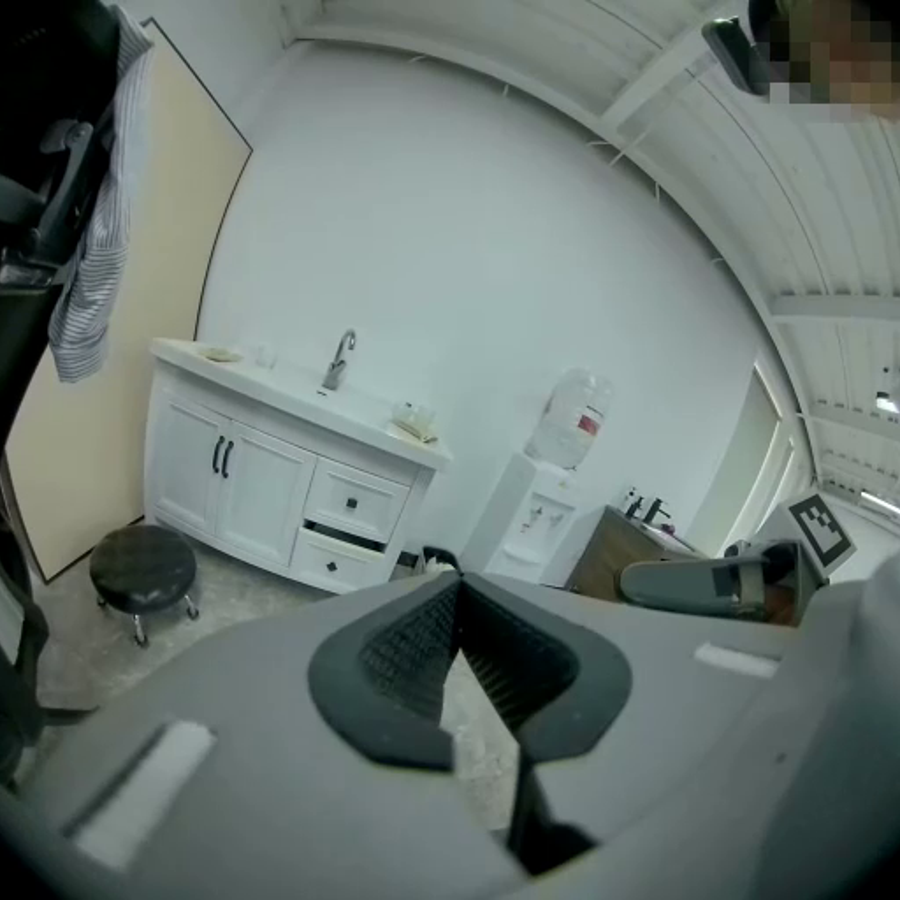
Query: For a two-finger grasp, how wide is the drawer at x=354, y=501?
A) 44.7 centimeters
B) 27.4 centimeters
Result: B)
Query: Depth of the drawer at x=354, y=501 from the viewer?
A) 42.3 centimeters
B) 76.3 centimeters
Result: B)
